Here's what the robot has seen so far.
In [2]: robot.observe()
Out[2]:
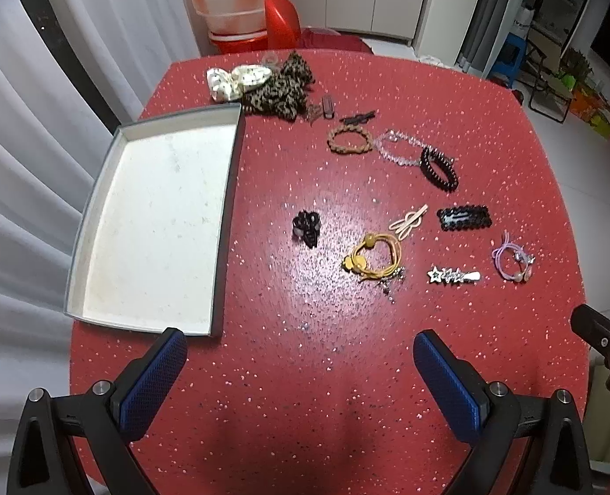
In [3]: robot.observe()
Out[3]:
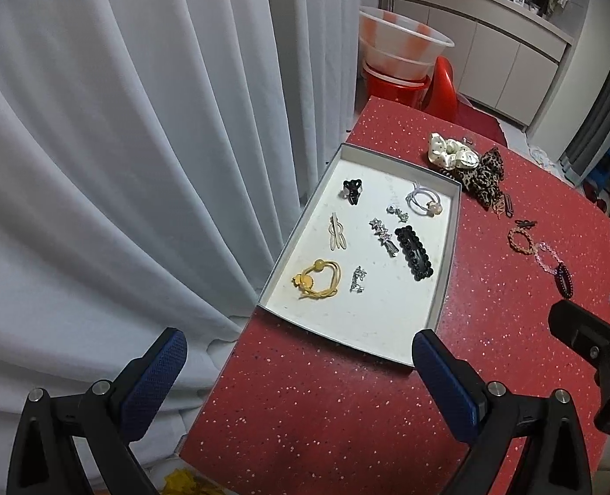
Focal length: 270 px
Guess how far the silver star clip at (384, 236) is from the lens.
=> Its depth is about 14.6 in.
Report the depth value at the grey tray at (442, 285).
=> Estimated at 12.6 in.
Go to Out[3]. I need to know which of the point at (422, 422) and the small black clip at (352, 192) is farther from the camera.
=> The more distant is the small black clip at (352, 192).
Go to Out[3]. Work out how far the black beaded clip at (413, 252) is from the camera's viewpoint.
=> 13.8 in, roughly.
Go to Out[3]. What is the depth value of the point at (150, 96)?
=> Roughly 10.3 in.
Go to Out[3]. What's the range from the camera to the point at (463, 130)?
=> Estimated at 19.3 in.
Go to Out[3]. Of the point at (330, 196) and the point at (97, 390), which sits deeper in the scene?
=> The farther one is the point at (330, 196).
